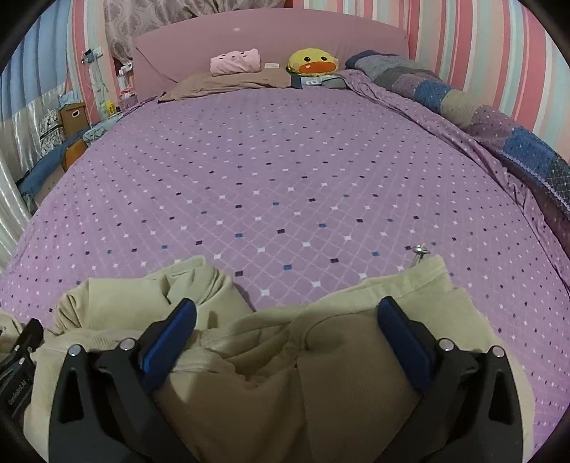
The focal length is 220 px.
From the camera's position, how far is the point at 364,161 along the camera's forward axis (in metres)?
0.40

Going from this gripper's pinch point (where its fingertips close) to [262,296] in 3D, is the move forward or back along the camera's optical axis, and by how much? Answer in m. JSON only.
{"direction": "forward", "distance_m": 0.078}

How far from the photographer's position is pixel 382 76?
828 millimetres

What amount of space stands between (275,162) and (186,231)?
202 mm

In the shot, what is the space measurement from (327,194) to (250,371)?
26.2 cm

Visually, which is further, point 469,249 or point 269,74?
point 269,74

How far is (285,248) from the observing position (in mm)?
248

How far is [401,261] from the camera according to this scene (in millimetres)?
235

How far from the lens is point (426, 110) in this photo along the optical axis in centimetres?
60.0

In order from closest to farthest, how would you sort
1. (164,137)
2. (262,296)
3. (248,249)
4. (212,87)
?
(262,296)
(248,249)
(164,137)
(212,87)

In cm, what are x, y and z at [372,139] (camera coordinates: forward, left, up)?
(47.7, -21.5, 23.4)

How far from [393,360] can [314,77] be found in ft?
4.35

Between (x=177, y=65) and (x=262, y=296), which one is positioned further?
(x=177, y=65)

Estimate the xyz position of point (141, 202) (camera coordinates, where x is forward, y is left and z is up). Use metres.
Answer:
(0.310, 0.241, 0.054)

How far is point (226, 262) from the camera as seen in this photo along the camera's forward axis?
0.23 metres

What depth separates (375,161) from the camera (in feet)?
1.30

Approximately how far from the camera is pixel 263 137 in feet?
1.50

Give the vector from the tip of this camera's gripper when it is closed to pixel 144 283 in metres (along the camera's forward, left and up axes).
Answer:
(0.039, 0.130, -0.008)

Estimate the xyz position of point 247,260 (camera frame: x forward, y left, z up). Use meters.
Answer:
(0.236, 0.042, -0.028)

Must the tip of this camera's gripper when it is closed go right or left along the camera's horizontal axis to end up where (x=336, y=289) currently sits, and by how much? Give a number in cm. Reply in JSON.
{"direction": "right", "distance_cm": 5.0}

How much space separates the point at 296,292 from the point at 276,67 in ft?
4.51

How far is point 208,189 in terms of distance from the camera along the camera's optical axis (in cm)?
32.5

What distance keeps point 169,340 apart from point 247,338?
0.06 m

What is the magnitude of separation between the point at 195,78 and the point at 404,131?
114.2 centimetres

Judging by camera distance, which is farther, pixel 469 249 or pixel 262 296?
pixel 469 249

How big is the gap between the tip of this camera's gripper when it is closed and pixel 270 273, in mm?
98

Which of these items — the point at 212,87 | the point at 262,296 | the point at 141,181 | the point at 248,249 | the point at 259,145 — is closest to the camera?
the point at 262,296
